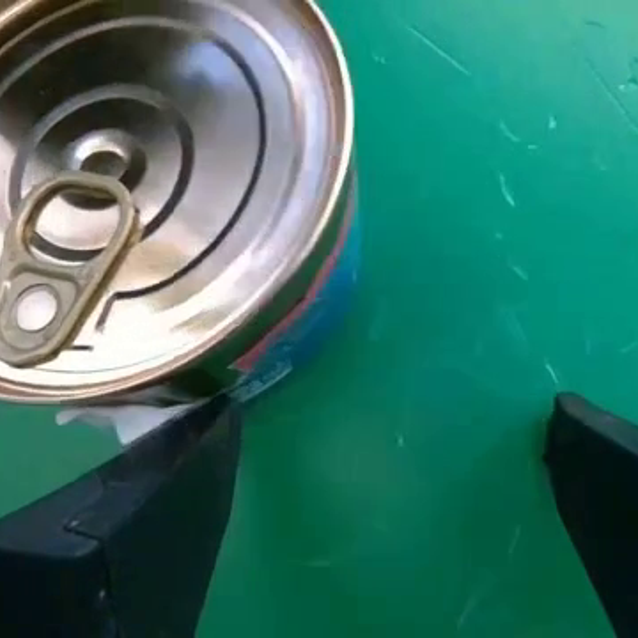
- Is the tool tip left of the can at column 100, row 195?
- no
